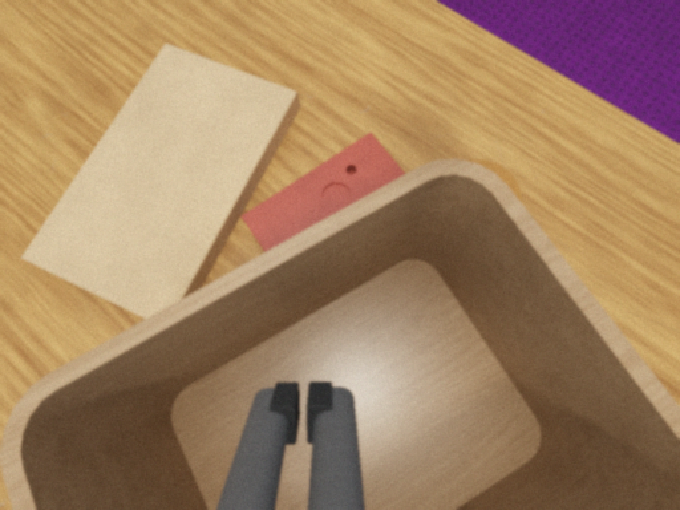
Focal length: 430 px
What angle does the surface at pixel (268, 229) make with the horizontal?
0 degrees.
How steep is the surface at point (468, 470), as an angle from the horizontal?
0 degrees.
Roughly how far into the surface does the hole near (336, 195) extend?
0.3cm.
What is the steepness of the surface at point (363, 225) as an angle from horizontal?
89 degrees.
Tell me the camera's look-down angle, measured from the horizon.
73 degrees.
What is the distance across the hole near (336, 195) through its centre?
2.2cm.
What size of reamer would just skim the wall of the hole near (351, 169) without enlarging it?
0.8cm.
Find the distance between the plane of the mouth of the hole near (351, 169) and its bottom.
1.0cm.
